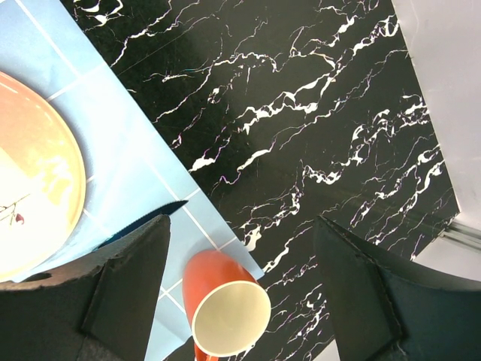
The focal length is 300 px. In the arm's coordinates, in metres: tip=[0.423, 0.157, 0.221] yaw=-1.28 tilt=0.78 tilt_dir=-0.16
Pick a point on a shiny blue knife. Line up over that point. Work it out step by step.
Shiny blue knife: at (169, 208)
Going straight down, the gripper lands at: (171, 170)
Offset right in the picture ≈ -0.004 m
Offset up in the picture ≈ -0.044 m
Picture right, in the arm's axes = (cos(yaw), sin(yaw)) = (cos(-1.28), sin(-1.28)) = (0.287, -0.958)
Picture up, in the arm's axes = (-sin(yaw), cos(yaw)) = (0.958, 0.287)
Move = offset right · picture right + offset up · picture up = -0.004 · (0.287, -0.958) + (-0.044) · (0.958, 0.287) = (-0.043, -0.009) m
Target = tip + move = (0.423, 0.157) + (-0.043, -0.009) = (0.380, 0.148) m
Distance to move = √((-0.043)² + (-0.009)²) = 0.044 m
Lined up already (within 0.02 m)? 0.044 ≥ 0.02, so no
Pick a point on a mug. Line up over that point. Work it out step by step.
Mug: at (228, 306)
Going straight down, the gripper lands at: (171, 170)
Offset right in the picture ≈ 0.048 m
Offset up in the picture ≈ -0.153 m
Picture right, in the arm's axes = (cos(yaw), sin(yaw)) = (cos(-1.28), sin(-1.28)) = (0.287, -0.958)
Picture up, in the arm's axes = (-sin(yaw), cos(yaw)) = (0.958, 0.287)
Move = offset right · picture right + offset up · picture up = 0.048 · (0.287, -0.958) + (-0.153) · (0.958, 0.287) = (-0.133, -0.090) m
Target = tip + move = (0.423, 0.157) + (-0.133, -0.090) = (0.290, 0.067) m
Distance to move = √((-0.133)² + (-0.090)²) = 0.161 m
Lined up already (within 0.02 m)? 0.161 ≥ 0.02, so no
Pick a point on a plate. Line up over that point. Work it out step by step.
Plate: at (42, 169)
Going straight down, the gripper lands at: (171, 170)
Offset right in the picture ≈ -0.123 m
Offset up in the picture ≈ 0.010 m
Picture right, in the arm's axes = (cos(yaw), sin(yaw)) = (cos(-1.28), sin(-1.28)) = (0.287, -0.958)
Picture up, in the arm's axes = (-sin(yaw), cos(yaw)) = (0.958, 0.287)
Move = offset right · picture right + offset up · picture up = -0.123 · (0.287, -0.958) + 0.010 · (0.958, 0.287) = (-0.026, 0.121) m
Target = tip + move = (0.423, 0.157) + (-0.026, 0.121) = (0.397, 0.278) m
Distance to move = √((-0.026)² + 0.121²) = 0.124 m
Lined up already (within 0.02 m)? 0.124 ≥ 0.02, so no
